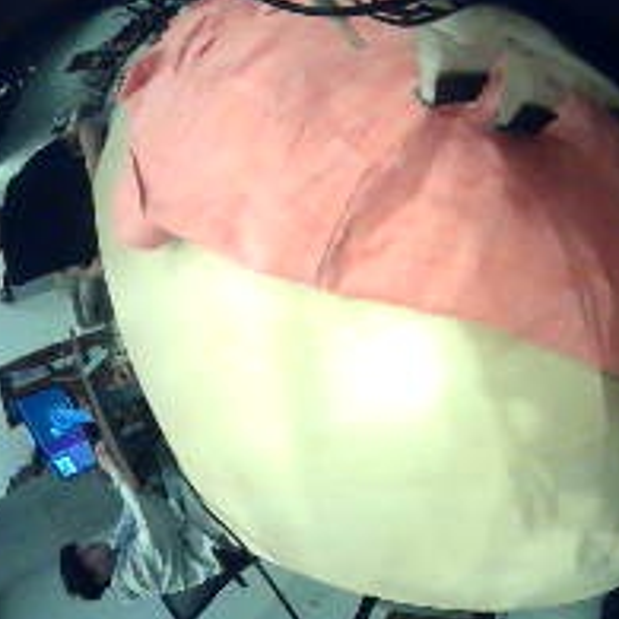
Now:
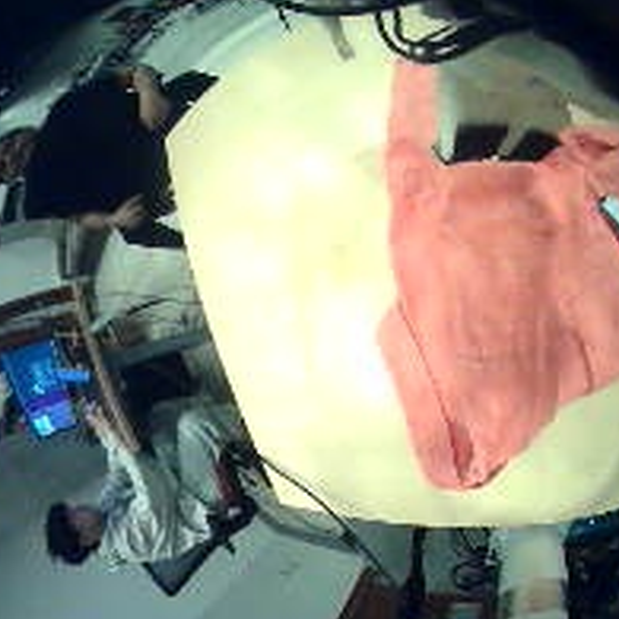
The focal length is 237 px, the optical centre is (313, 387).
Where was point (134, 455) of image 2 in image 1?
[135, 490]
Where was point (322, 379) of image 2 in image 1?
[193, 397]
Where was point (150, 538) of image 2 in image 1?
[156, 572]
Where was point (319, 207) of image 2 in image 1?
hidden
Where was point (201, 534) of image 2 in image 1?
[211, 569]
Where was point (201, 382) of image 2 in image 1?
hidden
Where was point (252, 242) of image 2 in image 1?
[126, 260]
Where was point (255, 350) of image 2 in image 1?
[151, 374]
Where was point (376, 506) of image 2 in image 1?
[307, 564]
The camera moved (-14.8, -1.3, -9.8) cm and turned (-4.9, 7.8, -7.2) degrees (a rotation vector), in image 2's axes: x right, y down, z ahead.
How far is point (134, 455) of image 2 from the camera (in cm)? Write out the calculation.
Same point in image 1: (135, 490)
Lens distortion: too large to triangulate
Depth ≈ 77.5 cm
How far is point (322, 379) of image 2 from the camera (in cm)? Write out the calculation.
Same point in image 1: (193, 397)
Lens distortion: too large to triangulate
Depth ≈ 28.7 cm
